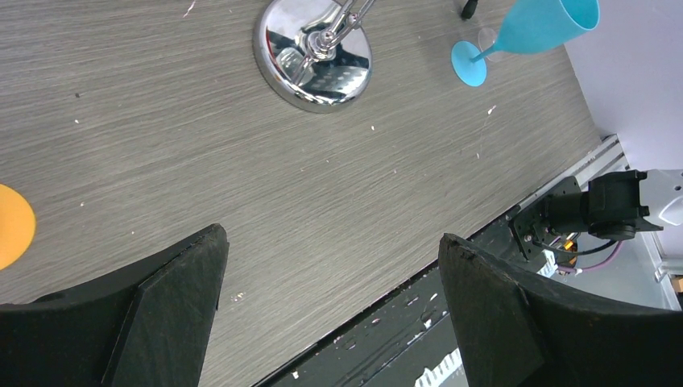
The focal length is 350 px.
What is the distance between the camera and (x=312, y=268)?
1.245ft

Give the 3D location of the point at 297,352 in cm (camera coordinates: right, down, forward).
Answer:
(-4.5, 16.4, 35.9)

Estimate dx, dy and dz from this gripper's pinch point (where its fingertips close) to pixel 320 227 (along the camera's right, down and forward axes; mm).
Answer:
(-20, 19, 242)

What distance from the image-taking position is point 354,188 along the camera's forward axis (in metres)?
0.418

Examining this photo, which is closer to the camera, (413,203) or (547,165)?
(413,203)

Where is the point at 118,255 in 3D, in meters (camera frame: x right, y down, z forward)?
(-0.194, 0.054, 0.301)

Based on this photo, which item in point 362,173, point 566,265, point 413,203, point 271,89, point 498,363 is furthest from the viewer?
point 566,265

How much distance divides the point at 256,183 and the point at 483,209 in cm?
33.6

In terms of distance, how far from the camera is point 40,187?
28.3cm

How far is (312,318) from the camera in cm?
37.1

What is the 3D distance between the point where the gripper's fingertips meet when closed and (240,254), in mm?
225

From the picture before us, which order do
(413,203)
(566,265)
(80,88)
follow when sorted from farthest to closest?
(566,265)
(413,203)
(80,88)

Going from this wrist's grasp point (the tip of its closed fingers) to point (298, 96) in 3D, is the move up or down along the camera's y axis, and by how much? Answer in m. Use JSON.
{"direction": "up", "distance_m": 0.127}

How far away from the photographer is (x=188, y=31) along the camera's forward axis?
0.356 metres

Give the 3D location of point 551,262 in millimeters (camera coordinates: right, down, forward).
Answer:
(344, 111, 565)

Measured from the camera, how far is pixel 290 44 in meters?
0.387

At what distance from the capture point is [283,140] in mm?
386

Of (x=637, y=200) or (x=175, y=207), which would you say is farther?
(x=637, y=200)

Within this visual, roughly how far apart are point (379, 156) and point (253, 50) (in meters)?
0.193

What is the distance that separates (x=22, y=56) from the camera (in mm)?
291

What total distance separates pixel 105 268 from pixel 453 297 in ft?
0.971

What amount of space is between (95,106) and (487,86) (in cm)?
53.0

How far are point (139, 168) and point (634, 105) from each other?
0.855m

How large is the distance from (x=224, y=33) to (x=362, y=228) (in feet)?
0.873

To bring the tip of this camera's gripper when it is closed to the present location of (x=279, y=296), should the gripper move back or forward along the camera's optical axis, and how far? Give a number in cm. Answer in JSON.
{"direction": "forward", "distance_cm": 21.0}

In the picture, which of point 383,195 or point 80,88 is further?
point 383,195

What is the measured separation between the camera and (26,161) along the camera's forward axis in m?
0.281
